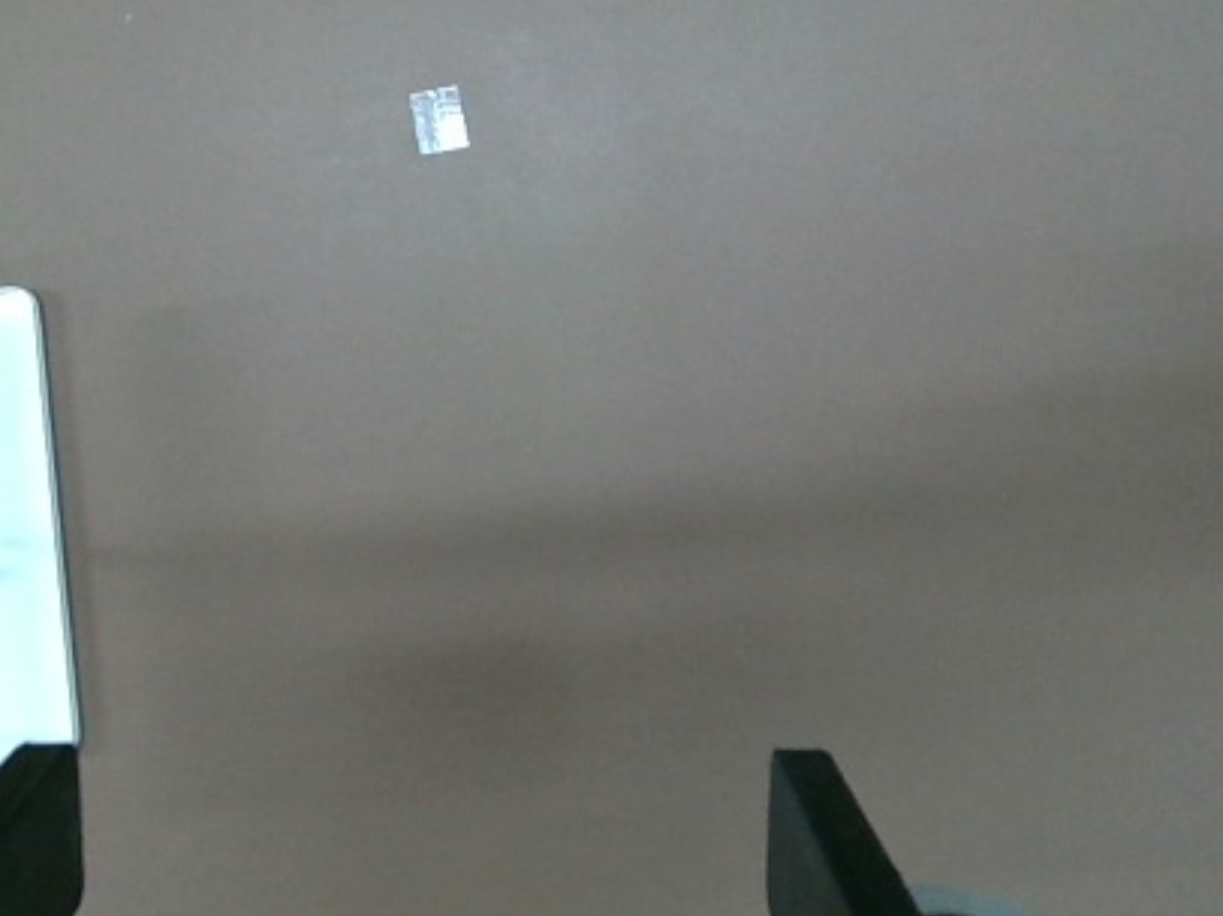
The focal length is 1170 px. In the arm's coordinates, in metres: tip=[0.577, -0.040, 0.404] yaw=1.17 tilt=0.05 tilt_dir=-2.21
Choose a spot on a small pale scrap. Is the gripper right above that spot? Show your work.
Small pale scrap: at (438, 106)
Going straight down, the gripper lands at: (526, 391)
Gap right in the picture ≈ -0.041 m
Gap up in the picture ≈ 0.140 m
Picture right, in the arm's axes = (cos(yaw), sin(yaw)) = (cos(1.17), sin(1.17)) = (0.390, 0.921)
Picture up, in the arm's axes = (-sin(yaw), cos(yaw)) = (-0.921, 0.390)
Move = gap right × picture right + gap up × picture up = -0.041 × (0.390, 0.921) + 0.140 × (-0.921, 0.390) = (-0.145, 0.017) m
New position = tip + move = (0.577, -0.040) + (-0.145, 0.017) = (0.432, -0.023) m
Distance to move = √((-0.145)² + 0.017²) = 0.146 m
Lined up (within 0.02 m)? 0.146 ≥ 0.02, so no
